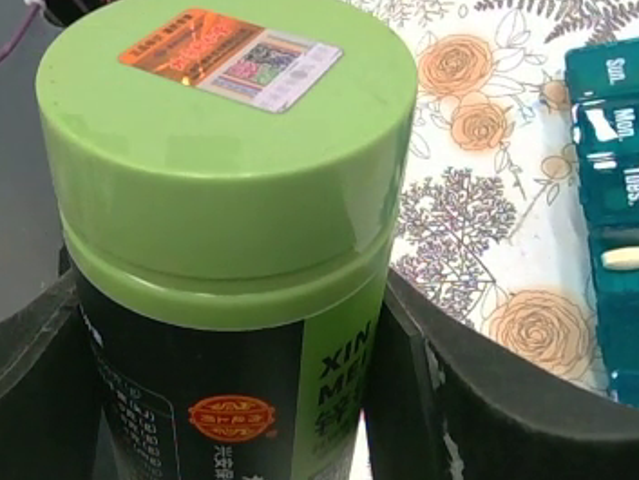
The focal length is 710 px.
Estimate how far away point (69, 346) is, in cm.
10.7
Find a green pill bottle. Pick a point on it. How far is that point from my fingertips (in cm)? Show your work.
Where the fingertips would meet: at (236, 271), depth: about 14.9 cm
Green pill bottle: at (228, 118), depth: about 8.1 cm
Forward = object depth - fingertip depth = 8.1 - 14.9 = -6.8 cm
Right of the fingertips: about 0.0 cm
Down from the fingertips: about -2.6 cm
Total distance = sqrt(forward^2 + right^2 + down^2) = sqrt((-6.8)^2 + 0.0^2 + (-2.6)^2) = 7.3 cm
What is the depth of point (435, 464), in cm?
8.9
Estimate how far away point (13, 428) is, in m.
0.083
